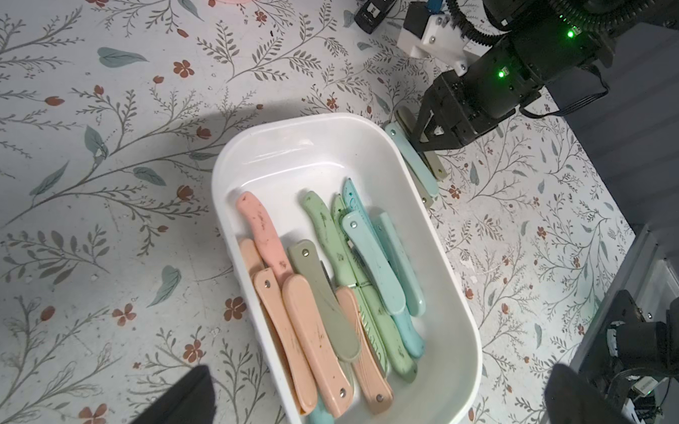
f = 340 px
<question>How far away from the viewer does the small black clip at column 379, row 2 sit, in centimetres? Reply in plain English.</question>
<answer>It's roughly 40.6 centimeters from the lens.</answer>
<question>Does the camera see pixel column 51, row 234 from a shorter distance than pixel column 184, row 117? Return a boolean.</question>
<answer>true</answer>
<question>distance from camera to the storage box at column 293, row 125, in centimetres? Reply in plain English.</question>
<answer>The storage box at column 293, row 125 sits about 27.7 centimeters away.</answer>
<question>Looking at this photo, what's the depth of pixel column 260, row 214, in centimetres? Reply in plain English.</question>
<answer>Its depth is about 28.3 centimeters.</answer>
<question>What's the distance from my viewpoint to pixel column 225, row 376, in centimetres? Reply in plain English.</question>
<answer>Close to 26.0 centimeters.</answer>
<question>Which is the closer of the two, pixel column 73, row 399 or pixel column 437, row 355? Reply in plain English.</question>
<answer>That would be pixel column 73, row 399.</answer>
